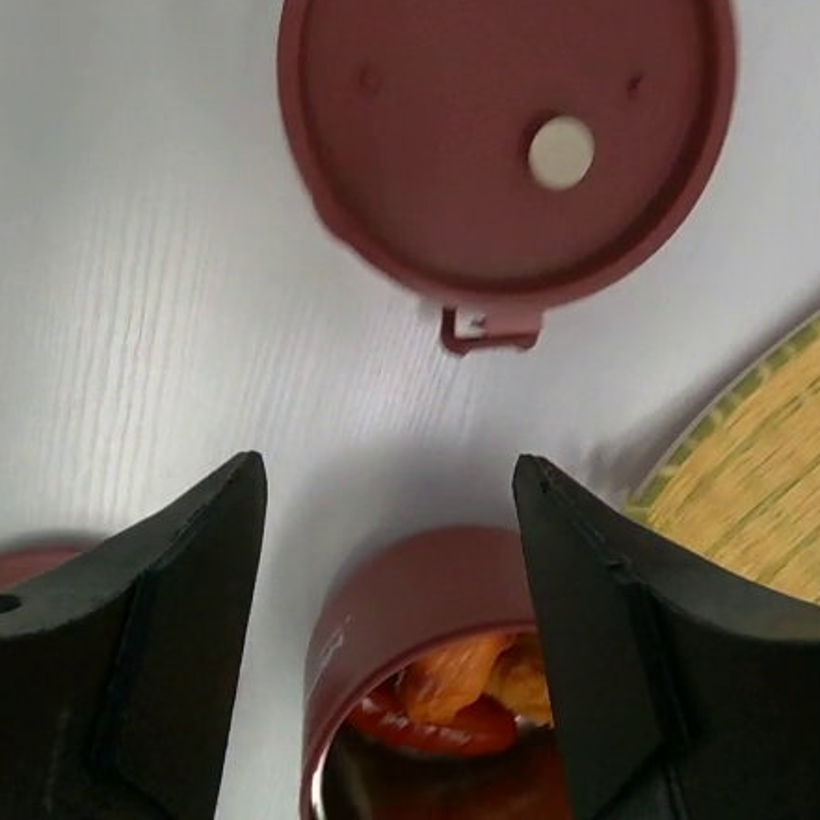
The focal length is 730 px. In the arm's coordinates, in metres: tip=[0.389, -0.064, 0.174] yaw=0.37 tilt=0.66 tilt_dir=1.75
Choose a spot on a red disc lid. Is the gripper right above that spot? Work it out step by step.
Red disc lid: at (506, 99)
Going straight down, the gripper lands at: (343, 341)
Error right in the image: about 0.047 m
Error up in the image: about 0.089 m
Image right, in the arm's axes = (cos(yaw), sin(yaw)) = (cos(0.37), sin(0.37)) = (0.932, 0.362)
Image up, in the arm's axes = (-sin(yaw), cos(yaw)) = (-0.362, 0.932)
Move = error right * image right + error up * image up = 0.047 * (0.932, 0.362) + 0.089 * (-0.362, 0.932) = (0.012, 0.100) m
New position = tip + move = (0.389, -0.064) + (0.012, 0.100) = (0.401, 0.036) m
Distance to move = sqrt(0.012^2 + 0.100^2) = 0.101 m
Lined up (within 0.02 m)? 0.101 >= 0.02, so no
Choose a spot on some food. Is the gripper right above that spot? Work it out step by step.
Food: at (458, 703)
Going straight down, the gripper lands at: (343, 341)
Error right in the image: about 0.046 m
Error up in the image: about -0.154 m
Image right, in the arm's axes = (cos(yaw), sin(yaw)) = (cos(0.37), sin(0.37)) = (0.932, 0.362)
Image up, in the arm's axes = (-sin(yaw), cos(yaw)) = (-0.362, 0.932)
Move = error right * image right + error up * image up = 0.046 * (0.932, 0.362) + (-0.154) * (-0.362, 0.932) = (0.099, -0.127) m
New position = tip + move = (0.389, -0.064) + (0.099, -0.127) = (0.488, -0.191) m
Distance to move = sqrt(0.099^2 + (-0.127)^2) = 0.161 m
Lined up (within 0.02 m)? 0.161 >= 0.02, so no
